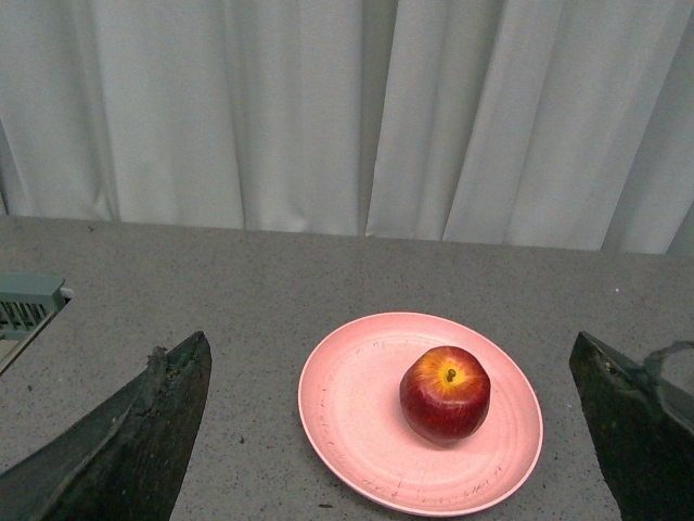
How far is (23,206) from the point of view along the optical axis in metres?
0.709

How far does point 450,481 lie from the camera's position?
0.364m

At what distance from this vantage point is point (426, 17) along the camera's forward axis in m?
0.521

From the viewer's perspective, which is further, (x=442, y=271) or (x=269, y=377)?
(x=442, y=271)

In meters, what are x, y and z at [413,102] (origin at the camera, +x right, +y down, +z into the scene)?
(0.091, -0.220, 0.576)

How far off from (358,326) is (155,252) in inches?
13.60

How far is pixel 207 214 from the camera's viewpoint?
697 mm

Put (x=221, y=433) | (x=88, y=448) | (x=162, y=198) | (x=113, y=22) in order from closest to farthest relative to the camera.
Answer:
(x=88, y=448), (x=221, y=433), (x=113, y=22), (x=162, y=198)

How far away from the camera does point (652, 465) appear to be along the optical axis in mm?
75

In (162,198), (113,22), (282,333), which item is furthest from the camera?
(162,198)

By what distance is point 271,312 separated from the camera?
0.539 meters

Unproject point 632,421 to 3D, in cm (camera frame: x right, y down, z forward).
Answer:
(5.3, 2.8, 7.9)

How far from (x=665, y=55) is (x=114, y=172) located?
0.788m

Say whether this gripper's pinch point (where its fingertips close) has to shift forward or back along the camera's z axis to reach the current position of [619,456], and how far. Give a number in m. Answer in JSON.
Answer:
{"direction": "back", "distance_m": 0.020}

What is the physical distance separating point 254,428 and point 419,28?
0.490 metres

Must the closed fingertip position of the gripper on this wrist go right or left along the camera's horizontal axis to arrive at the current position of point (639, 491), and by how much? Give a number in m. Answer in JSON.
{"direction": "right", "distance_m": 0.043}

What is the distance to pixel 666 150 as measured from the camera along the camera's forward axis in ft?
2.072

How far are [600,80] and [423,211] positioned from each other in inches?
11.39

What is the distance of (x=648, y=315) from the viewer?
22.86 inches

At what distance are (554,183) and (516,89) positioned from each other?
0.165 metres

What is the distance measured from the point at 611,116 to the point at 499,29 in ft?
0.681

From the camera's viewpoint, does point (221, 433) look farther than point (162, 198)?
No

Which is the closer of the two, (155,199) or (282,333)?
(282,333)

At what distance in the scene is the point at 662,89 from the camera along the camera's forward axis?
0.591m

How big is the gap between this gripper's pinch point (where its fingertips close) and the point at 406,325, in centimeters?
40.5

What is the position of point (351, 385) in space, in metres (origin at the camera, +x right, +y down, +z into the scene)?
(0.006, 0.120, 0.440)

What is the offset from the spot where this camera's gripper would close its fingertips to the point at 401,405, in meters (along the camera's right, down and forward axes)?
(0.039, 0.104, 0.283)
